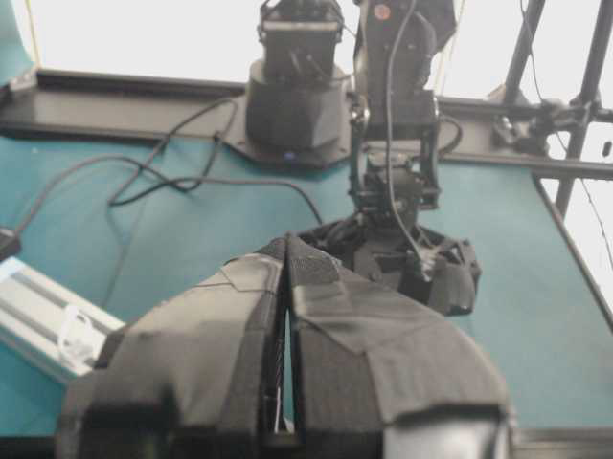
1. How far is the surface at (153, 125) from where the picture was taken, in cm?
80.9 cm or so.
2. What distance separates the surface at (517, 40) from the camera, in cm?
84.7 cm from the camera.
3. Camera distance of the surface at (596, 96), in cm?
Around 81.6 cm.
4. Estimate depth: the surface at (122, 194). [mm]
Maybe 681 mm.
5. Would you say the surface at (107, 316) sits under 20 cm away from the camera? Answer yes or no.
No
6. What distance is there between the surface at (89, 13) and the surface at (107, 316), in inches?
~37.4 in
